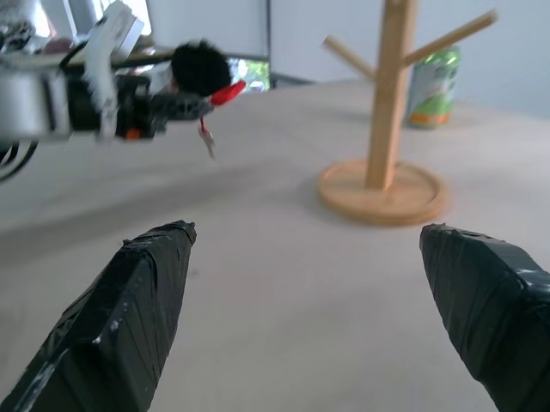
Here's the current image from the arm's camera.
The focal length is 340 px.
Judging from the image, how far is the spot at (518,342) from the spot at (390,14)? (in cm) It comes to 26.7 cm.
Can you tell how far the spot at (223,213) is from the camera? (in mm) 340 mm from the camera.
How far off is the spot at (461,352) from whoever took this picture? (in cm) Close to 7.9 cm.
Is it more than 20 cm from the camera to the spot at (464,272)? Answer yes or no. no
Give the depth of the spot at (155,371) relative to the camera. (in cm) Roughly 7.3 cm from the viewpoint.
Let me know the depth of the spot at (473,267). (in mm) That's 74 mm.
